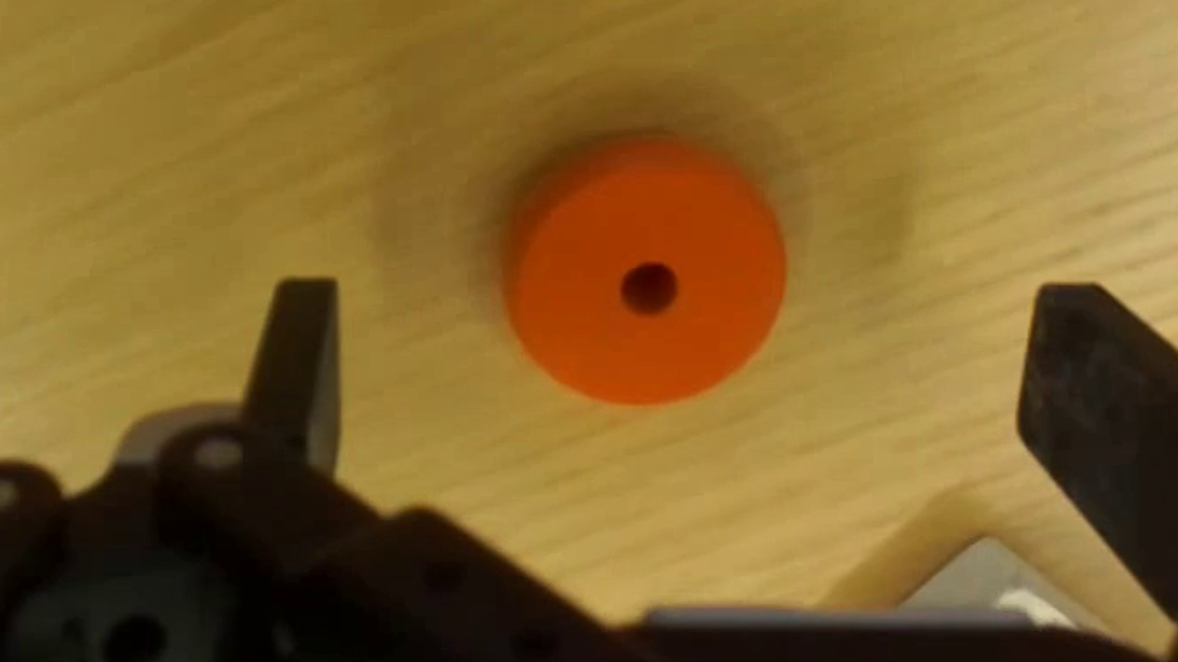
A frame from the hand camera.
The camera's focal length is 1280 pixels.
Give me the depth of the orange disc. Roughly 7 inches.
